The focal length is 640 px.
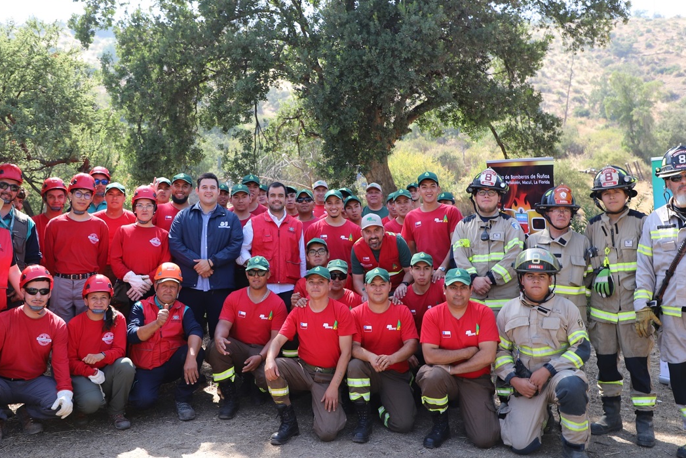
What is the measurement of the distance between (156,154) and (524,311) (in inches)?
433

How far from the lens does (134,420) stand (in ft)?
19.8

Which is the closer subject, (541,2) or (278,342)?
(278,342)

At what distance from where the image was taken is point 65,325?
18.6 ft

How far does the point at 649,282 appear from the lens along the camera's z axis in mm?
5318

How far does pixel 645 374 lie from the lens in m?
5.53

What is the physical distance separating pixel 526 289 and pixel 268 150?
11.1 metres

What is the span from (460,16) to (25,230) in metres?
9.11

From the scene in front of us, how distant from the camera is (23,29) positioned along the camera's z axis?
1519 cm

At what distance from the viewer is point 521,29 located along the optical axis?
1307 centimetres

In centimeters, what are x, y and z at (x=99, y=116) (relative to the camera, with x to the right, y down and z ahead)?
(-592, -274, 1534)

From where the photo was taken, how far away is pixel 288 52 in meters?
12.9

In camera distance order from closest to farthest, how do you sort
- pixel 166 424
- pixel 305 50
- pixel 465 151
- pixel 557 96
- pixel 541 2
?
pixel 166 424
pixel 305 50
pixel 541 2
pixel 465 151
pixel 557 96

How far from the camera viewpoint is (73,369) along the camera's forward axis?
18.8ft

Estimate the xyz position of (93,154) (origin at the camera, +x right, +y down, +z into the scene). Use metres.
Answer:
(-6.13, -1.83, 15.50)

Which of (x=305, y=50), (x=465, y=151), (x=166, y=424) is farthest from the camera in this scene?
(x=465, y=151)

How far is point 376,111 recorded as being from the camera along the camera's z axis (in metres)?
13.4

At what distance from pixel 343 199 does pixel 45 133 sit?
9.46 m

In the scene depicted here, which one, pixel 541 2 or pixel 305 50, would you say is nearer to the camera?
pixel 305 50

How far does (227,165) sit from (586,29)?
31.4 ft

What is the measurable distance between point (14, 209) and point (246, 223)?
7.68ft

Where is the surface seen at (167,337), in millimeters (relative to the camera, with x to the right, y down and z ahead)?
(-1712, 1054, 6188)
